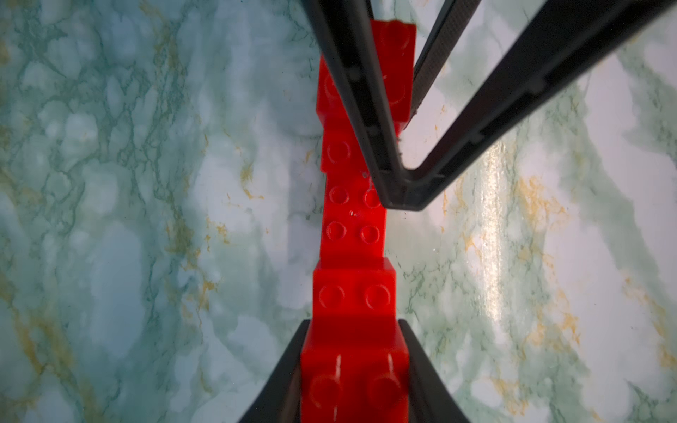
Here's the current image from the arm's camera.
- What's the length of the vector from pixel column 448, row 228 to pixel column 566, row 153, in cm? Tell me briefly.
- It's about 8.8 cm.
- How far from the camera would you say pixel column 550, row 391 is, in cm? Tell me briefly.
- About 15.9 cm from the camera.
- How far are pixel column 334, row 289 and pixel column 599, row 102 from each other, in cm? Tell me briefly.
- It comes to 20.0 cm.
